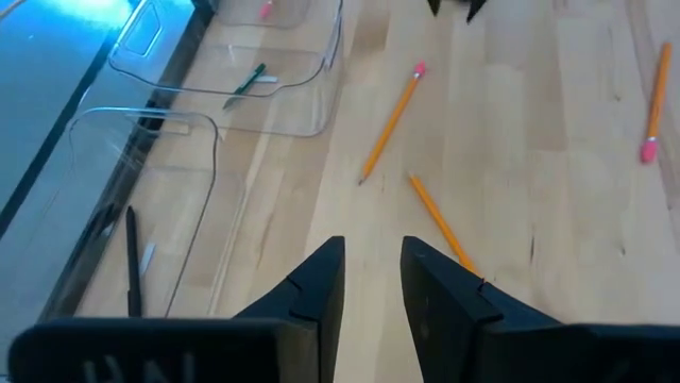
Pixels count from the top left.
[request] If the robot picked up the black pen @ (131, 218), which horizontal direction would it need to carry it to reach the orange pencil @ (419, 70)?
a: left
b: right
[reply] b
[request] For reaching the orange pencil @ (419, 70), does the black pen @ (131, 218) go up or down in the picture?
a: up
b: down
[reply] a
